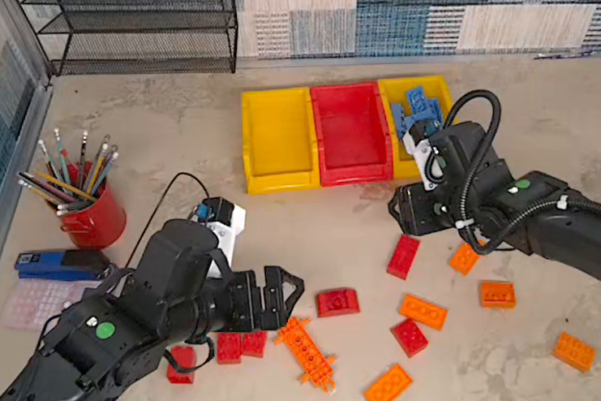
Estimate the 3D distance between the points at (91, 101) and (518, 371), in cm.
88.0
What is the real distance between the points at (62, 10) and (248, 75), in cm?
36.2
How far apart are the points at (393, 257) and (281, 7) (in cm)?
51.5
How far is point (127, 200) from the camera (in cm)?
104.9
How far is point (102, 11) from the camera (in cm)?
116.1
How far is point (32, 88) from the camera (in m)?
1.257
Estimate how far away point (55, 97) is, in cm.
119.8
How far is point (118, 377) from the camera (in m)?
0.523
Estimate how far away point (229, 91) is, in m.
1.186
